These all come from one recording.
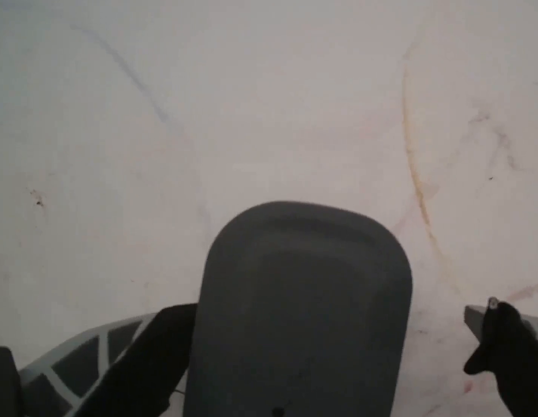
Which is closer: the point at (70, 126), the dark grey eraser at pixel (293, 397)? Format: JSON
{"value": "dark grey eraser at pixel (293, 397)"}

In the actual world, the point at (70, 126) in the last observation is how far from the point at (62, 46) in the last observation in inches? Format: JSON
{"value_in": 1.2}

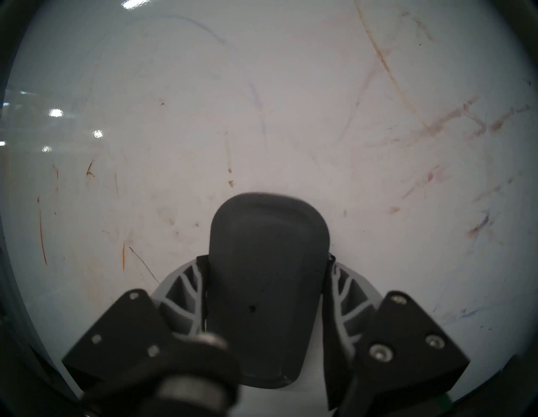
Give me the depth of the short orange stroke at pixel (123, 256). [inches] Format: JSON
{"value_in": 5.7}

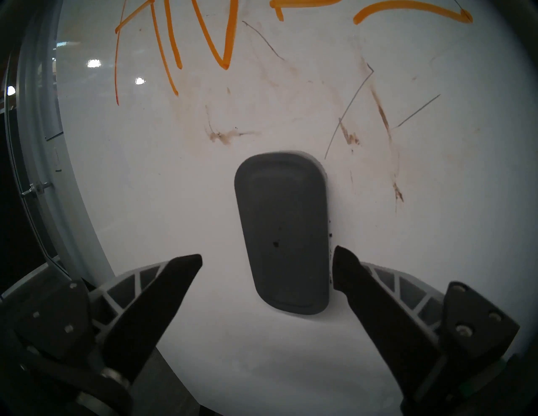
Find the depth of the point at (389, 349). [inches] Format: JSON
{"value_in": 2.5}

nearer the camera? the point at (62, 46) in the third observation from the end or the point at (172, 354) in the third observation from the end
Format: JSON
{"value": "point at (172, 354) in the third observation from the end"}

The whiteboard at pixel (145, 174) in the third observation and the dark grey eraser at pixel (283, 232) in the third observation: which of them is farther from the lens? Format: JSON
{"value": "whiteboard"}

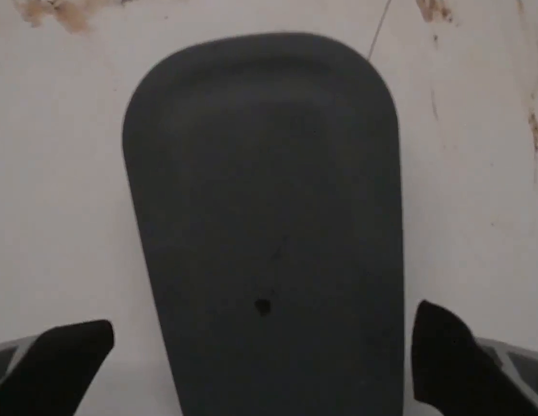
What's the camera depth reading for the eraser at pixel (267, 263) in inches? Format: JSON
{"value_in": 4.1}

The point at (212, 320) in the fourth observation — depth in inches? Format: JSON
{"value_in": 4.3}

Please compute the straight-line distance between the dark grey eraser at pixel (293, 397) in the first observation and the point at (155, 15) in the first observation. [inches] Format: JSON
{"value_in": 5.1}

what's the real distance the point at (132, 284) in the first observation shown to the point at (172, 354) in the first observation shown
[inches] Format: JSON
{"value_in": 1.5}

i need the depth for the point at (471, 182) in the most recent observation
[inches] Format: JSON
{"value_in": 4.8}

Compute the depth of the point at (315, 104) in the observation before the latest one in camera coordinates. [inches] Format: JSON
{"value_in": 4.6}

